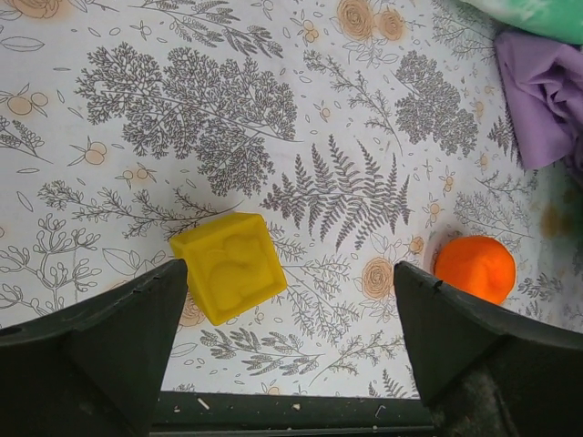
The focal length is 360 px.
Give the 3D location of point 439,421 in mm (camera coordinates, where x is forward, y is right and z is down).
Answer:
(109, 46, 62)

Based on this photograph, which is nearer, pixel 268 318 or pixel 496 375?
pixel 496 375

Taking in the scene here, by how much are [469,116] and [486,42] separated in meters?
0.089

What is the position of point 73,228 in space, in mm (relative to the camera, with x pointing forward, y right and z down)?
(224, -140, 4)

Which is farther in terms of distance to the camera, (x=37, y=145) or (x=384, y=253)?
(x=384, y=253)

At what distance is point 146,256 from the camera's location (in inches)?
9.60

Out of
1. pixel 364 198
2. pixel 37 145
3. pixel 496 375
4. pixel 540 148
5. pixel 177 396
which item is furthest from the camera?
pixel 540 148

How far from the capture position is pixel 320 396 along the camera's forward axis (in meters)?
0.317

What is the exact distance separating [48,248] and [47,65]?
0.112m

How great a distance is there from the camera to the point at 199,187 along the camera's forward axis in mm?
258

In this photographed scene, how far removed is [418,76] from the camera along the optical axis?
0.348m

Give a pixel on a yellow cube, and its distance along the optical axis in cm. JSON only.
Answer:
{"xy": [228, 266], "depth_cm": 21.7}

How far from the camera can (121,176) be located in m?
0.235

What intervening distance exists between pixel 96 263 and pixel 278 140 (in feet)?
0.520

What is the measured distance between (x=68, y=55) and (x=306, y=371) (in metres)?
0.291

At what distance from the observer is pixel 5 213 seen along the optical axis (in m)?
0.208

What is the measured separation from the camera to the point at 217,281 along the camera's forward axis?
0.702ft

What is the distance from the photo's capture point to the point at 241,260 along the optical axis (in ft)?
0.724
